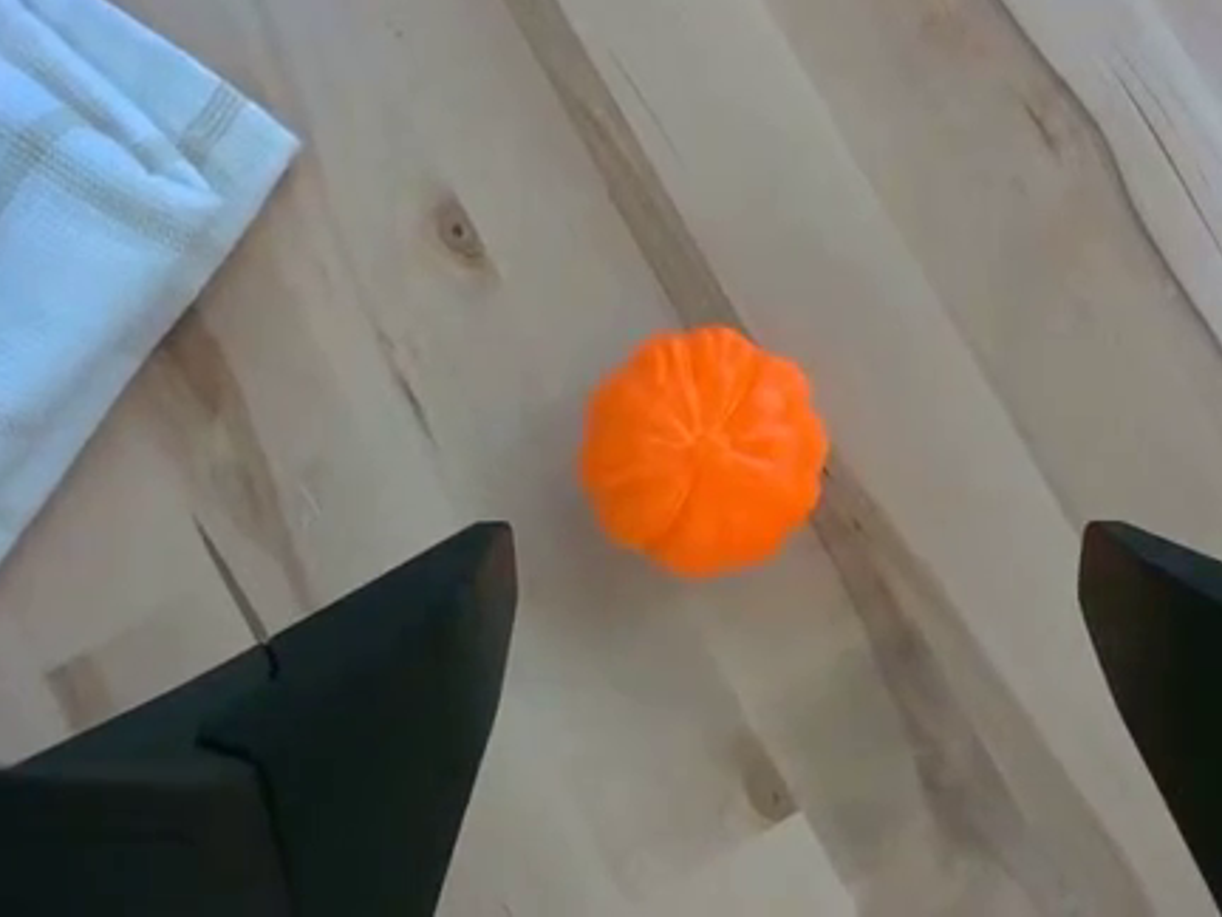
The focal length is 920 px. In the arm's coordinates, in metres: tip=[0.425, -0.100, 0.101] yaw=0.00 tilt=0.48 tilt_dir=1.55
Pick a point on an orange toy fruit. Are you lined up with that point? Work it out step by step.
Orange toy fruit: pixel (705, 445)
Going straight down, the gripper lands at: (787, 541)
Error right in the picture ≈ -0.016 m
Error up in the picture ≈ 0.018 m
Picture right, in the arm's axes = (cos(yaw), sin(yaw)) = (cos(0.00), sin(0.00)) = (1.000, 0.000)
Picture up, in the arm's axes = (-sin(yaw), cos(yaw)) = (0.000, 1.000)
Move = error right * picture right + error up * picture up = -0.016 * (1.000, 0.000) + 0.018 * (0.000, 1.000) = (-0.016, 0.018) m
Target = tip + move = (0.425, -0.100) + (-0.016, 0.018) = (0.409, -0.082) m
Distance to move = sqrt((-0.016)^2 + 0.018^2) = 0.024 m
Lined up (within 0.02 m)? 0.024 >= 0.02, so no
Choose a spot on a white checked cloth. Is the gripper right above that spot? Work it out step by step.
White checked cloth: pixel (57, 168)
Going straight down, the gripper lands at: (787, 541)
Error right in the picture ≈ -0.139 m
Error up in the picture ≈ 0.069 m
Picture right, in the arm's axes = (cos(yaw), sin(yaw)) = (cos(0.00), sin(0.00)) = (1.000, 0.000)
Picture up, in the arm's axes = (-sin(yaw), cos(yaw)) = (0.000, 1.000)
Move = error right * picture right + error up * picture up = -0.139 * (1.000, 0.000) + 0.069 * (0.000, 1.000) = (-0.139, 0.069) m
Target = tip + move = (0.425, -0.100) + (-0.139, 0.069) = (0.286, -0.031) m
Distance to move = sqrt((-0.139)^2 + 0.069^2) = 0.155 m
Lined up (within 0.02 m)? 0.155 >= 0.02, so no
